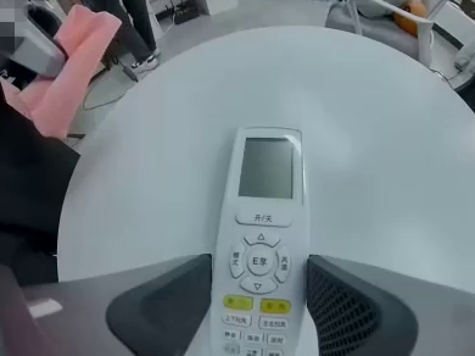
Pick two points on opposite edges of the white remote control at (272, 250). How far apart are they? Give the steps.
Actual size ≈ 5.7 cm
Endpoints: (215, 247), (308, 253)
Size in pixels = √((308 − 215)² + (253 − 247)²) = 93 px
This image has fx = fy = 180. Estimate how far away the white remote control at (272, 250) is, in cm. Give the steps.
Depth = focal length × actual size / size in pixels = 180 × 5.7 / 93 = 11.0 cm
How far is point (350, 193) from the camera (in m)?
0.113
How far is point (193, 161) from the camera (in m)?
0.131
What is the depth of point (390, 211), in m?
0.106
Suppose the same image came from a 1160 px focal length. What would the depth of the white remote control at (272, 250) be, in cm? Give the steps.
Depth = focal length × actual size / size in pixels = 1160 × 5.7 / 93 = 71.1 cm
